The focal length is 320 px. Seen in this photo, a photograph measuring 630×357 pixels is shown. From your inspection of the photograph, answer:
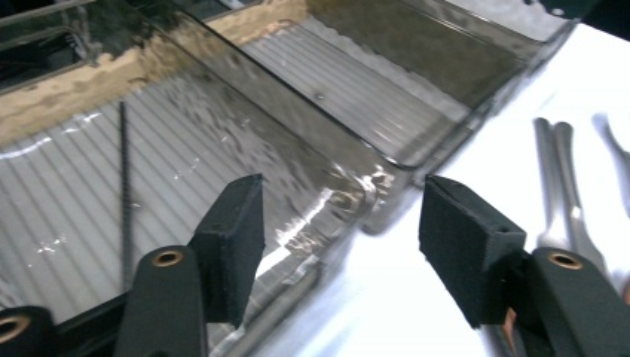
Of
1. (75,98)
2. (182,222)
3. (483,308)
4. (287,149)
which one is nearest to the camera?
(483,308)

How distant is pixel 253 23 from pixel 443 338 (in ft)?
1.117

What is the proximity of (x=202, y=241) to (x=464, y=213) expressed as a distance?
6.1 cm

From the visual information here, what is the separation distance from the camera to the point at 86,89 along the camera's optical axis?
10.44 inches

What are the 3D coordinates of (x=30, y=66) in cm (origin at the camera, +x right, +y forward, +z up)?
(-103.3, 116.2, 40.6)

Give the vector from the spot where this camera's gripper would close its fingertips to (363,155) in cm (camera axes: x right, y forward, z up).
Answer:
(1.7, 6.2, 2.0)

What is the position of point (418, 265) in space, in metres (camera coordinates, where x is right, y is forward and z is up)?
(0.069, 0.216, -0.059)

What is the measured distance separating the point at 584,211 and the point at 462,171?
3.85 inches

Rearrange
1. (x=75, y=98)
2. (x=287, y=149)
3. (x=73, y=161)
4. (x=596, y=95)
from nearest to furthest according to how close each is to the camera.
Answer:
(x=287, y=149) → (x=73, y=161) → (x=75, y=98) → (x=596, y=95)

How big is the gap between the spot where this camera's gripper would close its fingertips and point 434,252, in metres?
0.036

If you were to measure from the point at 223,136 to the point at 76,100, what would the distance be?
13.4cm

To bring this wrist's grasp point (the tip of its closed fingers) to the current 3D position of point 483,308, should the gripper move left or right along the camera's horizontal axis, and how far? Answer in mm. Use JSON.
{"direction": "right", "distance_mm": 29}

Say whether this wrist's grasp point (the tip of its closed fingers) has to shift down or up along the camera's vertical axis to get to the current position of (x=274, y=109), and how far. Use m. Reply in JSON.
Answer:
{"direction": "up", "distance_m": 0.054}

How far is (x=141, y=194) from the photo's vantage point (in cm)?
22.7

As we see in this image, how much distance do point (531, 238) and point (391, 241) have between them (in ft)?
0.344

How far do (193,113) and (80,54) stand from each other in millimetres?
98

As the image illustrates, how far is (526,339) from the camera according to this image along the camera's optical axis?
2.51 inches

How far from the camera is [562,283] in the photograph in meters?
0.060

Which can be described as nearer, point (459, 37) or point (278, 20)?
point (459, 37)

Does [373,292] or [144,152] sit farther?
[144,152]

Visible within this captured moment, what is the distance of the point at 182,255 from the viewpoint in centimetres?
6.8

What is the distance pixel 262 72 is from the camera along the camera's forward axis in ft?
0.670

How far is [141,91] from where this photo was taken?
0.945ft

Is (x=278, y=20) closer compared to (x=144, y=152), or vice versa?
(x=144, y=152)

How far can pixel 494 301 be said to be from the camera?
7.3 centimetres

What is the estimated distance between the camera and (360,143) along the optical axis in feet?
0.563

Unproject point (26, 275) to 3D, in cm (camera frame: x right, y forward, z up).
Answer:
(-17.1, 18.9, -5.8)
